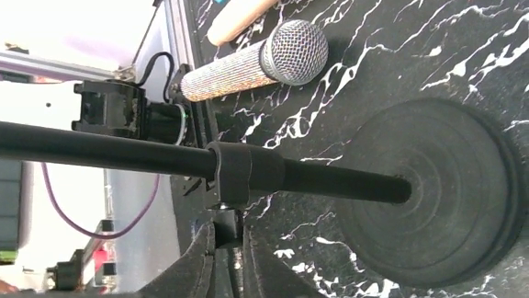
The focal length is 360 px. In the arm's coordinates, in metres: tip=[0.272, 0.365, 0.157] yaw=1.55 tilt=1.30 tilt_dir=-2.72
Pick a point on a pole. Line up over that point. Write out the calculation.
Pole: at (79, 148)
Where the gripper would land: (417, 239)
Offset right in the picture ~ -0.002 m
Offset up in the picture ~ 0.026 m
Picture right, in the arm's axes = (cos(yaw), sin(yaw)) = (cos(1.55), sin(1.55)) = (0.021, 1.000)
Picture up, in the arm's axes = (-sin(yaw), cos(yaw)) = (-1.000, 0.021)
Move = offset right * picture right + offset up * picture up = -0.002 * (0.021, 1.000) + 0.026 * (-1.000, 0.021) = (-0.026, -0.001) m
Target = tip + move = (0.272, 0.365) + (-0.026, -0.001) = (0.246, 0.364) m
Distance to move = sqrt((-0.026)**2 + (-0.001)**2) = 0.026 m
Lined up before the move (within 0.02 m)? 0.026 >= 0.02, so no
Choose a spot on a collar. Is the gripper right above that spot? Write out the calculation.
Collar: at (240, 173)
Where the gripper would land: (417, 239)
Offset right in the picture ~ 0.009 m, ignoring height (the point only appears left of the landing spot because of the viewpoint)
Offset up in the picture ~ 0.023 m
Picture right, in the arm's axes = (cos(yaw), sin(yaw)) = (cos(1.55), sin(1.55)) = (0.021, 1.000)
Picture up, in the arm's axes = (-sin(yaw), cos(yaw)) = (-1.000, 0.021)
Move = offset right * picture right + offset up * picture up = 0.009 * (0.021, 1.000) + 0.023 * (-1.000, 0.021) = (-0.023, 0.009) m
Target = tip + move = (0.272, 0.365) + (-0.023, 0.009) = (0.249, 0.374) m
Distance to move = sqrt((-0.023)**2 + 0.009**2) = 0.025 m
Lined up (within 0.02 m)? 0.025 >= 0.02, so no
